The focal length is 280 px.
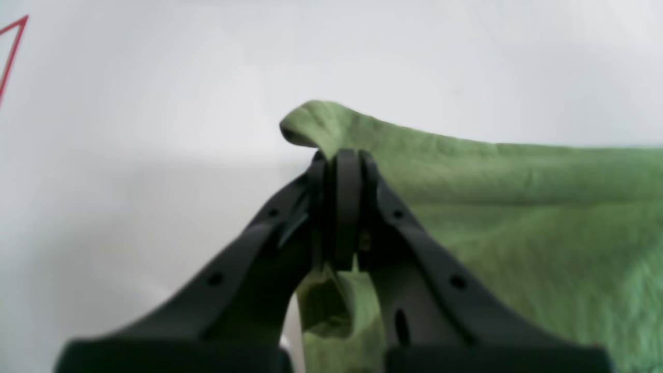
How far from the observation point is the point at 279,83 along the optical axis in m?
0.225

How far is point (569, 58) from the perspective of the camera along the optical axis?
0.224 metres

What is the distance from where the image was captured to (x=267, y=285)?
0.243ft

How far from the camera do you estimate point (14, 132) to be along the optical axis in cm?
22.5

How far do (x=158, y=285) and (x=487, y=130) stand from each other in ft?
0.828

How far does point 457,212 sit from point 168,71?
0.250 meters

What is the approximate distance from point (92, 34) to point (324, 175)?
0.969 ft

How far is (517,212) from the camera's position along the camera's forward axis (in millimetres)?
179

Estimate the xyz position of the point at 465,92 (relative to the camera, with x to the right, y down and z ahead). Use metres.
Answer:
(0.099, -0.074, 0.216)

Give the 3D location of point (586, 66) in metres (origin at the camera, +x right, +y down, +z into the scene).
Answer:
(0.199, -0.099, 0.222)

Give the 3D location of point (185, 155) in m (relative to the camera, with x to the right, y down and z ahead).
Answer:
(-0.113, -0.026, 0.209)

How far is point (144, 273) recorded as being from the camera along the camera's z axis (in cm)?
18.6

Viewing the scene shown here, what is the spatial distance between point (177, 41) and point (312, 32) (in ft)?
0.383

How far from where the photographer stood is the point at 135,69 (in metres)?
0.236

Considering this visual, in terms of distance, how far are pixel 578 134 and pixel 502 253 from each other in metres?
0.116

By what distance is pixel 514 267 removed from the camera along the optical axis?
0.167 m

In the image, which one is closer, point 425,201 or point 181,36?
point 425,201

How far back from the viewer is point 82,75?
0.237 metres

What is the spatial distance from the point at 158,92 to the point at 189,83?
0.085 feet
